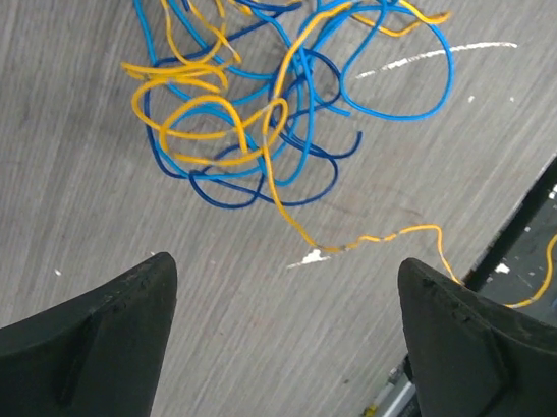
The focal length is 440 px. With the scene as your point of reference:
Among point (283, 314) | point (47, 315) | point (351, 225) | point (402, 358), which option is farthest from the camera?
point (402, 358)

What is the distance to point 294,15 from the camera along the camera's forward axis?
0.182 metres

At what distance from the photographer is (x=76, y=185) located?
0.198m

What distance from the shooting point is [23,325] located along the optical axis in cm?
8.9

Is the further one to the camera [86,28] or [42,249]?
[42,249]

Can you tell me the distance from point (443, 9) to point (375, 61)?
0.037 metres

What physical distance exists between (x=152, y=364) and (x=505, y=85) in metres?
0.202

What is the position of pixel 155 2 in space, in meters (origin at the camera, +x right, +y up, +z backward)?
(-0.047, 0.079, -0.170)

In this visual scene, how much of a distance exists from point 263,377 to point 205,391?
1.44 inches

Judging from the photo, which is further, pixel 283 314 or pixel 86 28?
pixel 283 314

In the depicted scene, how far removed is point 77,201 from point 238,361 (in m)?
0.133

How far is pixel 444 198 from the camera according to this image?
0.781ft

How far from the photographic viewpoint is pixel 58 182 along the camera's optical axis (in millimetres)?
196

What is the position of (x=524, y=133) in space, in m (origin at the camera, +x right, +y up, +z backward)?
(0.131, 0.040, -0.228)

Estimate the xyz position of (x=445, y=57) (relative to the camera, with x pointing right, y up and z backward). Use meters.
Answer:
(0.078, 0.070, -0.201)

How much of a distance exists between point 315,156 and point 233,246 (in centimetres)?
6.3

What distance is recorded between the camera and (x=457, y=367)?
0.309 feet

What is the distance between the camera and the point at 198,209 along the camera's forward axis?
0.214 metres

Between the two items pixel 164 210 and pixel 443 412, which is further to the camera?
pixel 164 210

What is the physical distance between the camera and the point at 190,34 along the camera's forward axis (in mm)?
178

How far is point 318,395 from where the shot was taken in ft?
0.965

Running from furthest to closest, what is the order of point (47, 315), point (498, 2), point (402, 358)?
point (402, 358), point (498, 2), point (47, 315)
